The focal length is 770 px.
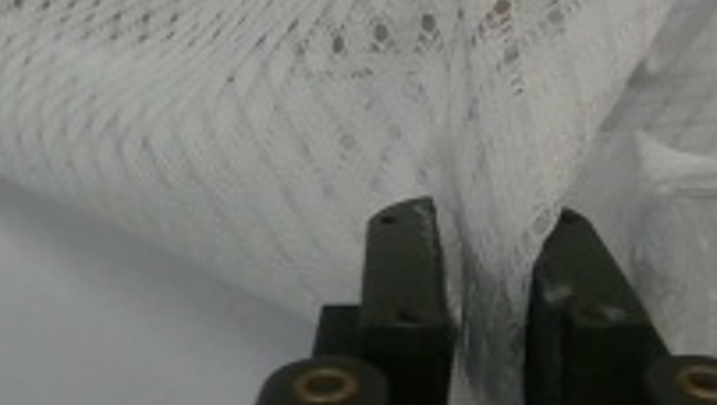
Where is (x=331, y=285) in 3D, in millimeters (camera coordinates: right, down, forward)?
(-4, 13, 119)

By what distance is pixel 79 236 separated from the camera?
17.7 centimetres

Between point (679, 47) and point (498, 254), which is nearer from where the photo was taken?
point (498, 254)

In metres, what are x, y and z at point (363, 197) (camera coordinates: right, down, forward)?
(0.001, -0.001, 0.122)

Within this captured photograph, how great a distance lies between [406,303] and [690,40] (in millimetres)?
113

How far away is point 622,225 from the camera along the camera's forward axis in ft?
0.398

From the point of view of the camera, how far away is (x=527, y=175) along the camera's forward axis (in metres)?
0.100

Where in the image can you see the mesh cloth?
(122, 44)

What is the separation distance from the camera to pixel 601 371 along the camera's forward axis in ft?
0.230

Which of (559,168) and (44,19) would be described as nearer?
(559,168)

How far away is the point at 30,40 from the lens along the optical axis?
17.5 cm

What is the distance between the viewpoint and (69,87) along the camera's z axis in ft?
0.533

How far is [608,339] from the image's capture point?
0.070m

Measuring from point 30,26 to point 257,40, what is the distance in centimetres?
6.2

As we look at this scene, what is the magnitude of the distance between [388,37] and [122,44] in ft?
0.209

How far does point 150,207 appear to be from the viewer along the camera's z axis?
0.145 m

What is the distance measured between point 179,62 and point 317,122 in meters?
0.039

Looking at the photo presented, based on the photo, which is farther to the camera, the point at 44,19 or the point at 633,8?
the point at 44,19
